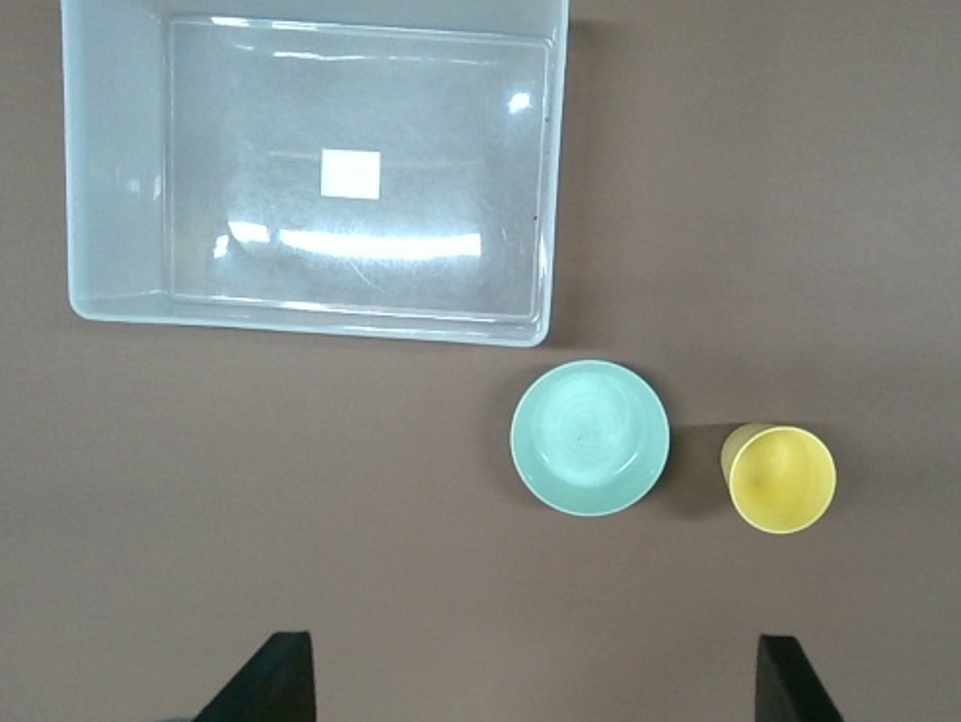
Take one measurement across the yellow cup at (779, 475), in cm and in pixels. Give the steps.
Physical span: about 8.0 cm
Edge pixels: (779, 427), (779, 532)
Apparent span = 532 - 427 = 105 px
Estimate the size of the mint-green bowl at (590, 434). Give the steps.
Physical span: about 12.4 cm
Edge pixels: (510, 437), (668, 437)
Apparent span = 668 - 510 = 158 px
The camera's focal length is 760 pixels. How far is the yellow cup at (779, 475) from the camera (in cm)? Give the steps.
Distance = focal length * physical span / apparent span = 760 * 8.0 / 105 = 57.9 cm
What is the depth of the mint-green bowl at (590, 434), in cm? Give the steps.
Distance = focal length * physical span / apparent span = 760 * 12.4 / 158 = 59.6 cm
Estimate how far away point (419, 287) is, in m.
0.600
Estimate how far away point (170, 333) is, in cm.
60.2
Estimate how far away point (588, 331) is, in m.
0.606
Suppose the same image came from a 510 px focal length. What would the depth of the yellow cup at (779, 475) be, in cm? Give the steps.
Distance = focal length * physical span / apparent span = 510 * 8.0 / 105 = 38.9 cm
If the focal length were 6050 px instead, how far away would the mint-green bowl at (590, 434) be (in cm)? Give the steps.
Distance = focal length * physical span / apparent span = 6050 * 12.4 / 158 = 474.8 cm
